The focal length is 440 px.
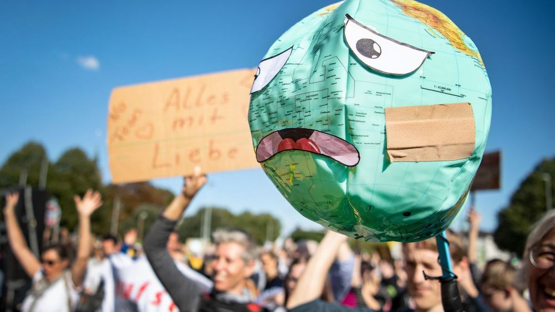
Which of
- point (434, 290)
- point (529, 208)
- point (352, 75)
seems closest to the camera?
point (352, 75)

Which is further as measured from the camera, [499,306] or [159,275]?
[499,306]

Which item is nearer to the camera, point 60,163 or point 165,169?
point 165,169

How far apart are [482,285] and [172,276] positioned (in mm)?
2318

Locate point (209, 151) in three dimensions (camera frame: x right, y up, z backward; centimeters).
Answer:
(-44, 3, -290)

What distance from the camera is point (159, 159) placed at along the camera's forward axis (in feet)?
10.0

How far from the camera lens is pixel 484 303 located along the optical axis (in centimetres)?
334

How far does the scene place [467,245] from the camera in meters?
4.47

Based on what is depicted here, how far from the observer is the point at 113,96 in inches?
126

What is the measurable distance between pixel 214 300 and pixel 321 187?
1903 millimetres

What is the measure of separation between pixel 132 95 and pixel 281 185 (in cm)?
232

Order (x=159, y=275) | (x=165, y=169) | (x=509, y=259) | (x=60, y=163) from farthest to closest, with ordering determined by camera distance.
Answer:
(x=60, y=163)
(x=509, y=259)
(x=165, y=169)
(x=159, y=275)

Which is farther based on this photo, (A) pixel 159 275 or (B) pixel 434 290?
(A) pixel 159 275

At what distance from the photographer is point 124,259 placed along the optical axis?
386 cm

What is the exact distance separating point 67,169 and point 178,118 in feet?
181

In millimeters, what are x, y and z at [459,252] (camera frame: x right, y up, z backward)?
(961, -514, -2348)

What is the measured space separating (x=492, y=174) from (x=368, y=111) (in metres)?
4.38

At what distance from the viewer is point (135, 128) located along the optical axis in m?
3.16

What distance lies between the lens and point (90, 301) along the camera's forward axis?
178 inches

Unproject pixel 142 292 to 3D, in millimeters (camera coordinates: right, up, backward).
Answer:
(-1044, -1059, -3443)

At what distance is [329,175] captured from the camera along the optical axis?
102 cm

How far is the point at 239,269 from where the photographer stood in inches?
112

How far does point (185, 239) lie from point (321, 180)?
60.5 metres
